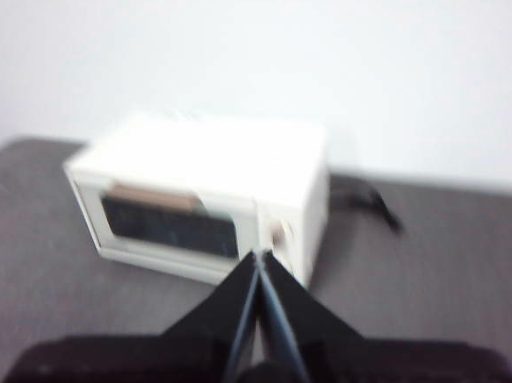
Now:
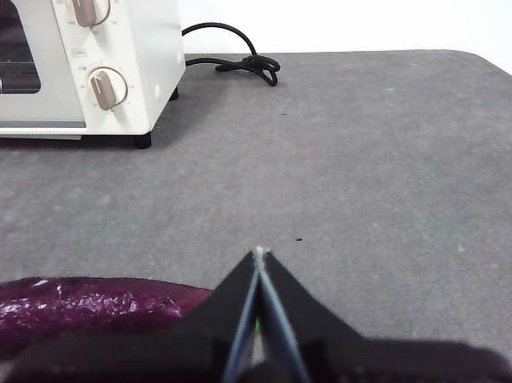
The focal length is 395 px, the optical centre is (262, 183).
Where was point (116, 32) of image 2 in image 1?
[293, 245]
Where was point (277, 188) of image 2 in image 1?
hidden
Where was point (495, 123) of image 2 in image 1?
out of view
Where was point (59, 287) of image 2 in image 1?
out of view
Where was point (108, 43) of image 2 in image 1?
[287, 249]
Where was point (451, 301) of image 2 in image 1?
out of view
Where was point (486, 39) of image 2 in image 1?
out of view
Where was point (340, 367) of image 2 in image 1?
on the gripper
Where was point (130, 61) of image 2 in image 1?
[298, 258]
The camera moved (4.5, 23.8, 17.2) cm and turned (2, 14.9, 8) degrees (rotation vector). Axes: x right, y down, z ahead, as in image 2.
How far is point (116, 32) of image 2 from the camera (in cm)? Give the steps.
Same point in image 1: (293, 245)
Lens distortion: small
With the camera's turn undone = (293, 245) rotated by (-2, -14.9, -8) degrees = (199, 262)
Disparity in y = 262 - 32 = 230 px
Pixels from centre = 262 - 183 = 79 px
Depth = (focal length * move down - pixels from centre * move ahead) / disparity = (395 * 23.8 - 79 * 17.2) / 230 = (9401 - 1358.8) / 230 = 8042.2 / 230 = 35.0 cm
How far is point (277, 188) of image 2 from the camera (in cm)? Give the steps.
Same point in image 1: hidden, so can't triangulate
Estimated depth: about 37.6 cm
